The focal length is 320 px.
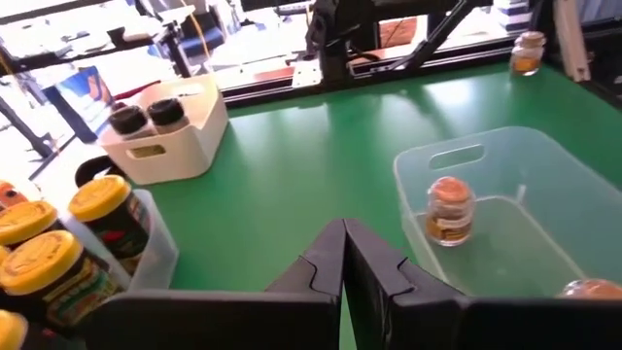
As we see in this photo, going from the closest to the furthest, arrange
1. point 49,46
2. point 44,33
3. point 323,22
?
point 323,22 → point 49,46 → point 44,33

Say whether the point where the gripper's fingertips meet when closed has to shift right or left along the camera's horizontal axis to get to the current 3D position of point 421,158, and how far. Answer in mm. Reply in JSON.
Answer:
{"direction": "right", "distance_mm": 91}

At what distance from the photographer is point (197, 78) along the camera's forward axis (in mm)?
555

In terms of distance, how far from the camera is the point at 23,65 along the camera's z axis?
1.639 m

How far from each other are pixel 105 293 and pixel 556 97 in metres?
0.603

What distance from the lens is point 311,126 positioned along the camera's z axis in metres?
0.511

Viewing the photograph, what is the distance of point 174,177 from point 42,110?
2.866m

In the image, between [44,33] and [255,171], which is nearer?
[255,171]

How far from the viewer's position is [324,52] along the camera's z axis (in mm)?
554

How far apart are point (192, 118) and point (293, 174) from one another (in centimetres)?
20.5

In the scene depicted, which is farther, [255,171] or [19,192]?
[19,192]

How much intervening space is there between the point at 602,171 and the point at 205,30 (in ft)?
8.502

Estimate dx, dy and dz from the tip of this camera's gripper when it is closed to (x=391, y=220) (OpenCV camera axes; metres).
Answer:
(0.073, 0.026, 0.231)

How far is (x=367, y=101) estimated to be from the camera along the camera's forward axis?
538 mm

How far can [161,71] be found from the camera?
9.523 feet

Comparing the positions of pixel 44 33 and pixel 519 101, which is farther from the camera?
pixel 44 33

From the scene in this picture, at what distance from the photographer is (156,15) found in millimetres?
1820

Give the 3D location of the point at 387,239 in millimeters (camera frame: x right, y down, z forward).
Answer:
(75, 63, 322)

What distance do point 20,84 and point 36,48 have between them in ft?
2.993

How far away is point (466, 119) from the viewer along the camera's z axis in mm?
453

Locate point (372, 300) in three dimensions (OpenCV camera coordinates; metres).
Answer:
(0.013, 0.027, 0.068)

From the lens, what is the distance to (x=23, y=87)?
7.671ft

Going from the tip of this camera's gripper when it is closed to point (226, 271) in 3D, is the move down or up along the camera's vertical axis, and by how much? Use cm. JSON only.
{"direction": "down", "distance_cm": 7.8}

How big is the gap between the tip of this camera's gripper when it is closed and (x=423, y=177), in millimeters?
220

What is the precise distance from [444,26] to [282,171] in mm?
373

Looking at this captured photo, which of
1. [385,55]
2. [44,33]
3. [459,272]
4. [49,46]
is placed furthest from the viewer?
[44,33]

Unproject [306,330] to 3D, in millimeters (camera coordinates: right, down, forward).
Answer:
(-1, 17, 35)
